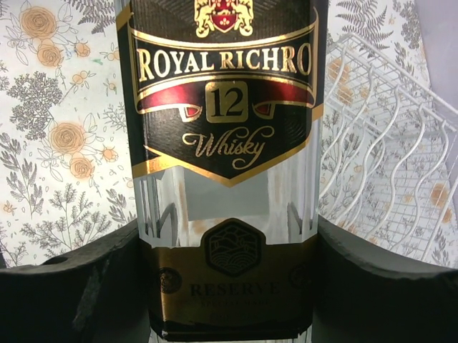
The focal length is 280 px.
If the camera swivels sideways, in which direction, right or left, is the rack located at <388, 182> lost before it is ever centred?
(a) right (b) left
b
Panning which way, right or left, would carry the rack located at <388, 182> out of view before it ever reaches the centre?
(a) left (b) right
a
